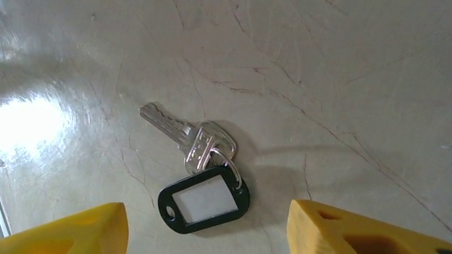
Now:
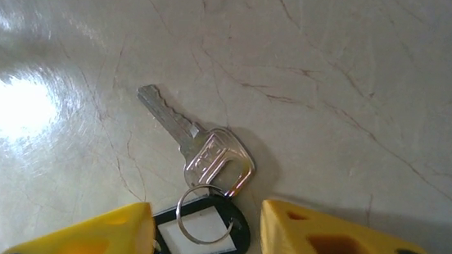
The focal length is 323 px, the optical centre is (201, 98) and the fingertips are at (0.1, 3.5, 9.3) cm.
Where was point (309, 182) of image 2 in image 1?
[265, 150]
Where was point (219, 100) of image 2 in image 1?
[197, 95]
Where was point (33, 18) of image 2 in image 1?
[48, 40]
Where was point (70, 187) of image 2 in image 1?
[82, 180]
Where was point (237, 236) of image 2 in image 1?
[239, 198]
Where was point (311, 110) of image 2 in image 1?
[261, 96]
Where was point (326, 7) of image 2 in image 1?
[266, 22]
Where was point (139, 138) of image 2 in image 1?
[138, 131]
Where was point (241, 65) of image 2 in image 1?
[212, 68]
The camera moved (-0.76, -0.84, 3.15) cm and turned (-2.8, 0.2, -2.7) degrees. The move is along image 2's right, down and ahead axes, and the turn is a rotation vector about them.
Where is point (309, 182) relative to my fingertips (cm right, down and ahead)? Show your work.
In image 1: (265, 150)
Lens distortion: small
Without the rotation = (265, 150) rotated by (2.8, -0.2, 2.7) degrees = (261, 137)
Disparity in x = 261 - 309 = -48 px
Pixels from centre = 261 - 201 = 60 px
Depth = (focal length × move right - pixels from centre × move ahead) / disparity = (323 × (-0.76) - 60 × 3.15) / (-48) = (-245.48 - 189) / (-48) = -434.48 / (-48) = 9.1 cm
Right of the camera = (x - centre x) × depth / focal length = (309 - 201) × 9.1 / 323 = 3.0 cm
Down from the camera = (y - centre y) × depth / focal length = (182 - 98) × 9.1 / 323 = 2.4 cm
Offset = (right, down, depth) - fingertips = (3.0, 2.4, 9.1) - (0.1, 3.5, 9.3) = (2.9, -1.1, -0.2) cm
Would closing now pinch that exact spot? maybe
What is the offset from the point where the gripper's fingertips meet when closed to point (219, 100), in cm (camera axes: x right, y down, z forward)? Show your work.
In image 1: (197, 95)
Lens distortion: small
Without the rotation = (197, 95) rotated by (2.8, -0.2, 2.7) degrees = (196, 79)
Disparity in x = 196 - 219 = -23 px
Pixels from centre = 196 - 201 = -5 px
Depth = (focal length × move right - pixels from centre × move ahead) / disparity = (323 × (-0.76) - (-5) × 3.15) / (-23) = (-245.48 - (-15.75)) / (-23) = -229.73 / (-23) = 10.0 cm
Right of the camera = (x - centre x) × depth / focal length = (219 - 201) × 10.0 / 323 = 0.6 cm
Down from the camera = (y - centre y) × depth / focal length = (100 - 98) × 10.0 / 323 = 0.1 cm
Offset = (right, down, depth) - fingertips = (0.6, 0.1, 10.0) - (0.1, 3.5, 9.3) = (0.5, -3.4, 0.7) cm
Would closing now pinch that exact spot? no
